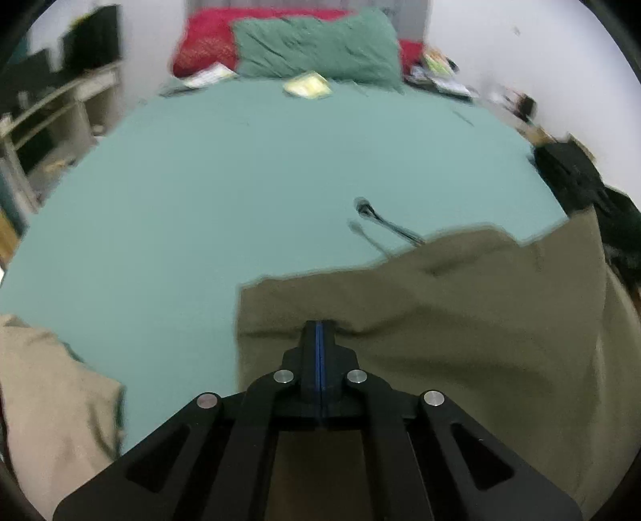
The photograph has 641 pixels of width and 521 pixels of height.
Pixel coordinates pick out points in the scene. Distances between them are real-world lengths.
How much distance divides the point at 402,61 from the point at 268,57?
1.850 feet

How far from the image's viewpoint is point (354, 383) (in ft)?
0.253

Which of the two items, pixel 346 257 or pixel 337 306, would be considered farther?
pixel 346 257

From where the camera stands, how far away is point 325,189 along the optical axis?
0.285 metres

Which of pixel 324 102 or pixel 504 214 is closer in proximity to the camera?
pixel 504 214

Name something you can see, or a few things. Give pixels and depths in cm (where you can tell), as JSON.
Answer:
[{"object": "teal bed", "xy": [240, 180], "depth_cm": 28.7}, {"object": "beige cloth", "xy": [52, 392]}, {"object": "red pillow", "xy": [208, 40]}, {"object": "dark drawstring", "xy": [384, 224], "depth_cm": 25.6}, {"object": "green pillow", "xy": [316, 48]}, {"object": "olive-green garment", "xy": [460, 320], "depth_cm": 14.3}]

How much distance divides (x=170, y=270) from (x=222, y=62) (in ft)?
3.312

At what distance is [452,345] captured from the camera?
0.444ft

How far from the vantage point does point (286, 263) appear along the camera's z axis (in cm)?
21.5

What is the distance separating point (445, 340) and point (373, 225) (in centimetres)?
14.6

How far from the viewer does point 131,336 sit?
157mm

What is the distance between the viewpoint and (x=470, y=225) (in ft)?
0.889

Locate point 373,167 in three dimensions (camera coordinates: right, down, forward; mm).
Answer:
(79, -135, 328)

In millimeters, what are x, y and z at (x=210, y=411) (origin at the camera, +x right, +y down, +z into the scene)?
(-33, 46, 61)

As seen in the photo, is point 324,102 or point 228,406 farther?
point 324,102

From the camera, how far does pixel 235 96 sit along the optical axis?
0.547 meters

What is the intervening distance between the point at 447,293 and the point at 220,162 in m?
0.323

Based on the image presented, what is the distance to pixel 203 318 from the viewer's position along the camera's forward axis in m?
0.177
